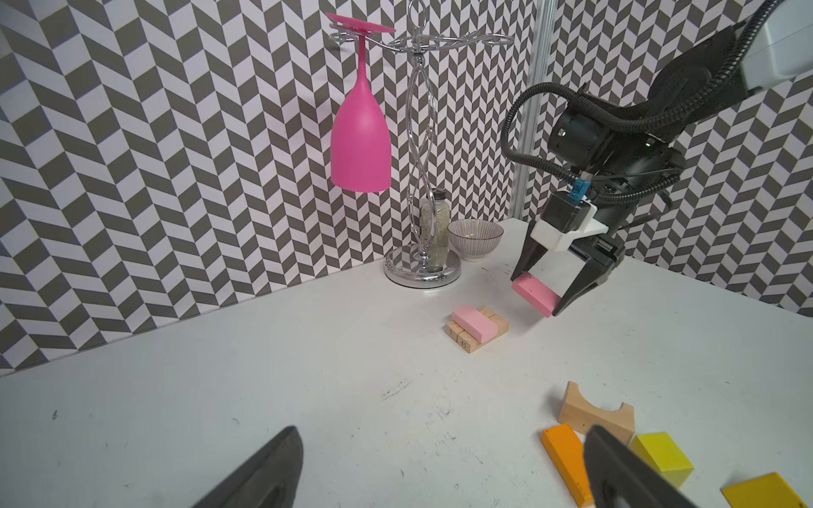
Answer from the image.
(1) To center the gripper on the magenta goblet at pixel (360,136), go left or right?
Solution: left
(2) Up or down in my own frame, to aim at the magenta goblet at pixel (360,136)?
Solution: up
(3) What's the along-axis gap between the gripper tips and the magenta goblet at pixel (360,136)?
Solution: 13.3 in
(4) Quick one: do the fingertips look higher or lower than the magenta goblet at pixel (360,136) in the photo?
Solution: lower
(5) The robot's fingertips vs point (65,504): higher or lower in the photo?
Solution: higher
